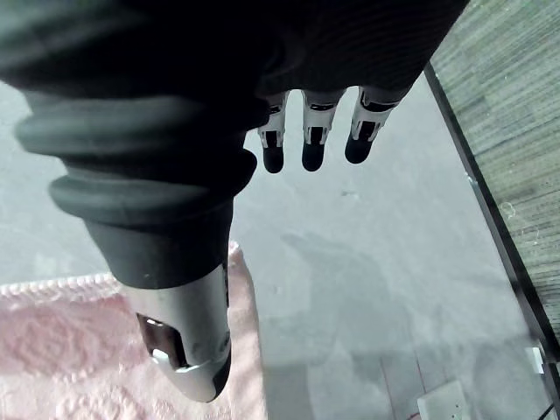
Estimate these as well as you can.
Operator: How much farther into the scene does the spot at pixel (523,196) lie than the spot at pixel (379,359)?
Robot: about 25.6 centimetres
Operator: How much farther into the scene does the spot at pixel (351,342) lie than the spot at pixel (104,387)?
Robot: about 10.7 centimetres
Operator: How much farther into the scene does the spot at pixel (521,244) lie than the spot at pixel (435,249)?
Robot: about 12.6 centimetres
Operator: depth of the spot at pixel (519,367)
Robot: about 40.6 centimetres
